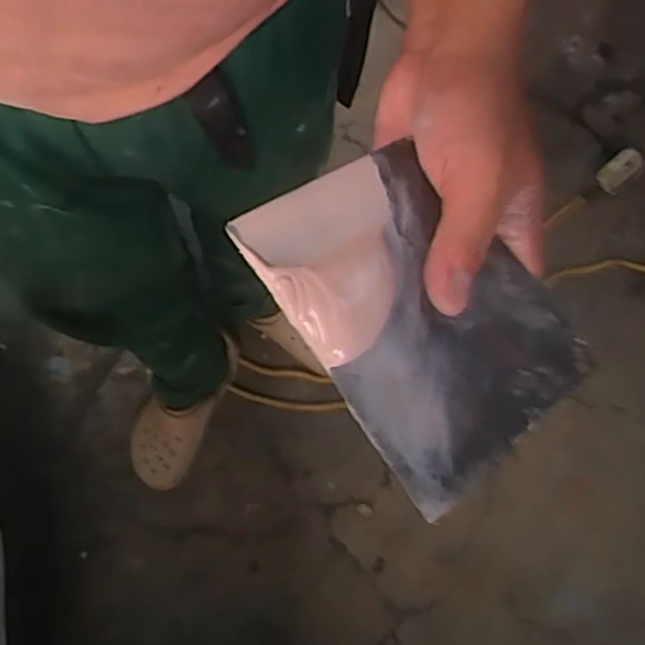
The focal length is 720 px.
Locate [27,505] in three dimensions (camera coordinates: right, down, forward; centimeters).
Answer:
(-50.5, 31.4, 125.0)

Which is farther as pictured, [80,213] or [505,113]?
[80,213]

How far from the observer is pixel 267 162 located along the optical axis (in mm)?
556

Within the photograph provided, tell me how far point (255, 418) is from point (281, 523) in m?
0.188

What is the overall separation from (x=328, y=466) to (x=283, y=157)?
2.802ft

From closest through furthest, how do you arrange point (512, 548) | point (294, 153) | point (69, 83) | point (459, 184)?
point (459, 184), point (69, 83), point (294, 153), point (512, 548)

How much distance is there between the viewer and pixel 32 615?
119.5 centimetres

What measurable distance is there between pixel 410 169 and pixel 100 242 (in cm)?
40.0

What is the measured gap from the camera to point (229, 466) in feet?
4.074

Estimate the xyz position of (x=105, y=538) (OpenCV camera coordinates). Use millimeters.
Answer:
(-377, 374, 1268)

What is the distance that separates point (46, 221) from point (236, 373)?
0.730 metres

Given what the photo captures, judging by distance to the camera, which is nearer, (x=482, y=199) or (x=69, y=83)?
(x=482, y=199)

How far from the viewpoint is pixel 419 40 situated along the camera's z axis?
31.6 centimetres

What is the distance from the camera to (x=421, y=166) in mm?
301

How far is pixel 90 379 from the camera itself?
1.316 metres

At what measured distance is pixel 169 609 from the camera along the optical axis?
1.262 m

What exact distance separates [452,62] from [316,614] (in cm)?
113.2

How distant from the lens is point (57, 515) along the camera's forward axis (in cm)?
125.3

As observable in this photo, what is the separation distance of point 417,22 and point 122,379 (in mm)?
1099

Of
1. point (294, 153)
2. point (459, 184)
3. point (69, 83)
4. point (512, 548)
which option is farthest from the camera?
point (512, 548)

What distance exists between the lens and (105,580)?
4.109 ft

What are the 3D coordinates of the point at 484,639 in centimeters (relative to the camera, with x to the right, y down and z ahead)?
(27.1, 52.7, 121.8)

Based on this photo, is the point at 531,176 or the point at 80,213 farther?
the point at 80,213
